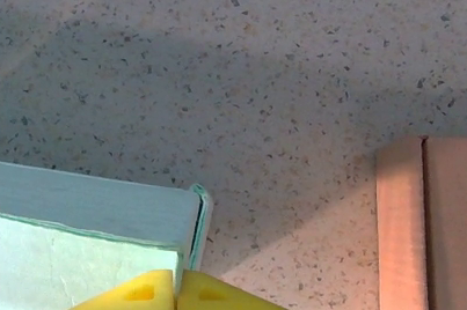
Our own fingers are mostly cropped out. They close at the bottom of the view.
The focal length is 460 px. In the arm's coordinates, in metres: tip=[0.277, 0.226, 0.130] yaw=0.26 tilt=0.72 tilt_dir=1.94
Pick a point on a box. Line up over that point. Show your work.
Box: at (458, 199)
Spot straight below the gripper: (200, 269)
Gap right in the picture ≈ 0.097 m
Gap up in the picture ≈ 0.026 m
Picture right, in the arm's axes = (cos(yaw), sin(yaw)) = (cos(0.26), sin(0.26)) = (0.966, 0.257)
Picture up, in the arm's axes = (-sin(yaw), cos(yaw)) = (-0.257, 0.966)
Move = gap right × picture right + gap up × picture up = 0.097 × (0.966, 0.257) + 0.026 × (-0.257, 0.966) = (0.087, 0.050) m
New position = tip + move = (0.277, 0.226) + (0.087, 0.050) = (0.364, 0.276) m
Distance to move = √(0.087² + 0.050²) = 0.100 m
Lined up before moving (within 0.02 m)? 0.100 ≥ 0.02, so no
